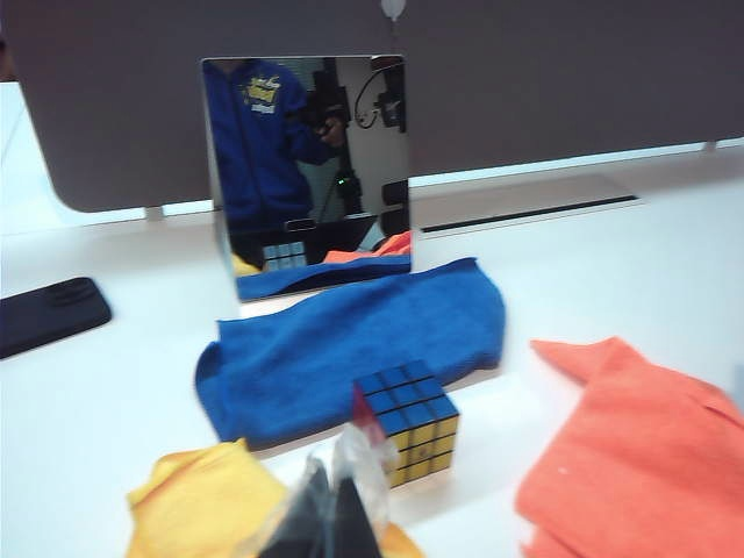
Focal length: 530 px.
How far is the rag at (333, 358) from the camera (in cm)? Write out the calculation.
Real size ≈ 29.8 cm
Endpoints: (198, 398), (504, 308)
Size in the image = √((504 − 198)² + (398 − 308)²) = 319 px
Distance = focal length × real size ÷ size in the image = 530 × 29.8 ÷ 319 = 49.5 cm
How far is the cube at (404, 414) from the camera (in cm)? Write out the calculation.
Real size ≈ 7.9 cm
Endpoints: (389, 368), (426, 475)
Size in the image = √((426 − 389)² + (475 − 368)²) = 113 px
Distance = focal length × real size ÷ size in the image = 530 × 7.9 ÷ 113 = 37.1 cm
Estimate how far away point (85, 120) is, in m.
0.58
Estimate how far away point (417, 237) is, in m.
0.68
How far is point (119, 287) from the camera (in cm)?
55.3
